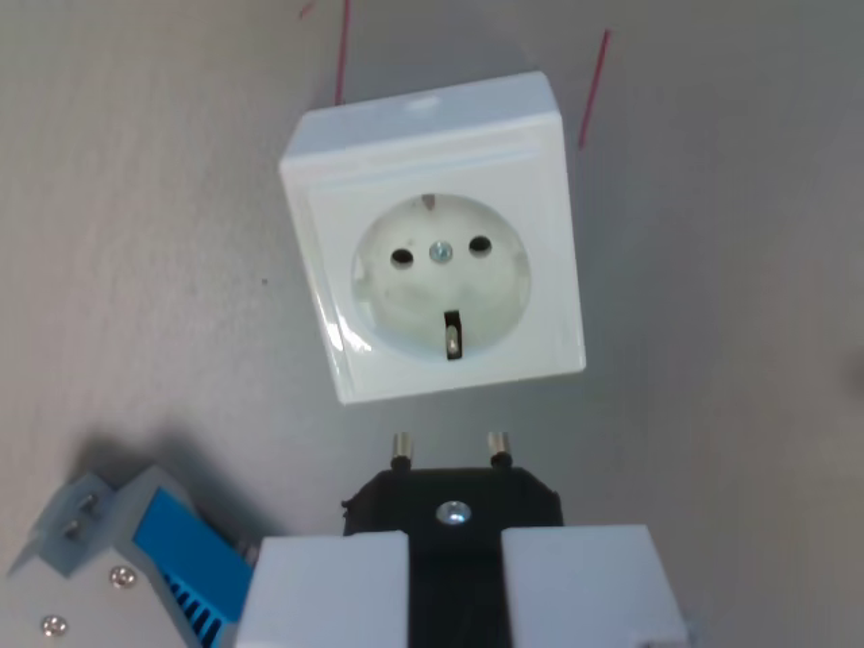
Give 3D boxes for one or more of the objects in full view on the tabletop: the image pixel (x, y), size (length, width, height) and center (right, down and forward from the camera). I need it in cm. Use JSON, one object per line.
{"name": "white power socket", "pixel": [434, 230], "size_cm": [6.2, 5.9, 5.2], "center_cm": [0.3, -2.3, 20.2]}

